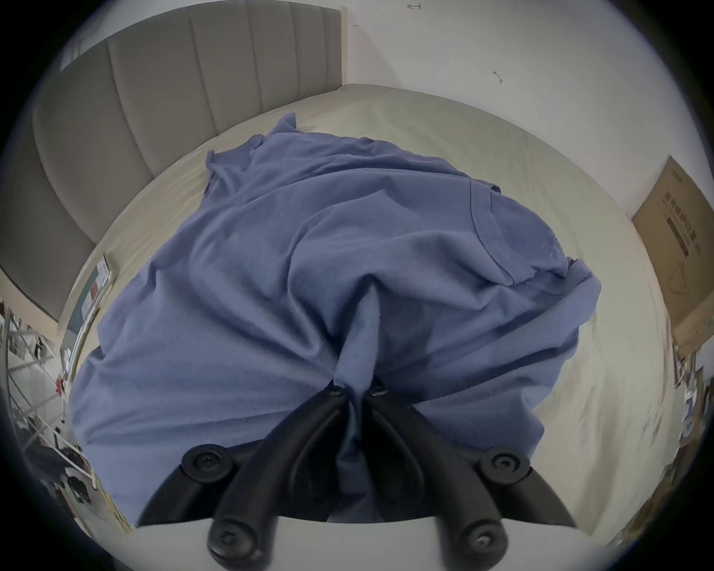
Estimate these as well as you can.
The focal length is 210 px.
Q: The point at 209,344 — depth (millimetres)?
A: 110 millimetres.
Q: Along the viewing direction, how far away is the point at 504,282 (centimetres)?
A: 12.9 centimetres.
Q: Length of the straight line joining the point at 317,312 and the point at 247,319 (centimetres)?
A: 4.4 centimetres.
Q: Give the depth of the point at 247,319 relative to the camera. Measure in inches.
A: 4.5 inches.
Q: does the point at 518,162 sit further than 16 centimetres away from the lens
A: Yes.
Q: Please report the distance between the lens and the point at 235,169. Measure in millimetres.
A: 198 millimetres.
